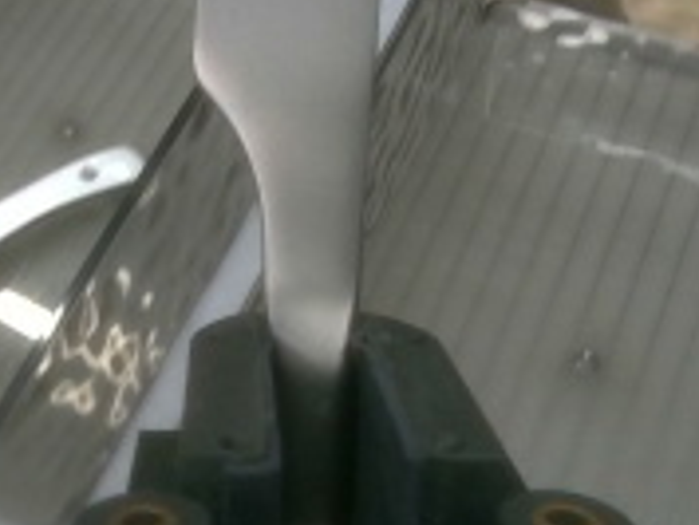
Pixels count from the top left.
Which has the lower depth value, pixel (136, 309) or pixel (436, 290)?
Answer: Pixel (136, 309)
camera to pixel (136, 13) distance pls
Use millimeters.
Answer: 331 mm
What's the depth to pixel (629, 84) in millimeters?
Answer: 316 mm
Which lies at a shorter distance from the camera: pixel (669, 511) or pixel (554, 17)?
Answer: Pixel (669, 511)
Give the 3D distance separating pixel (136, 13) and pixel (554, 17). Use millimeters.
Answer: 156 mm
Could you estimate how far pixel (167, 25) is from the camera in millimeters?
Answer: 328 mm
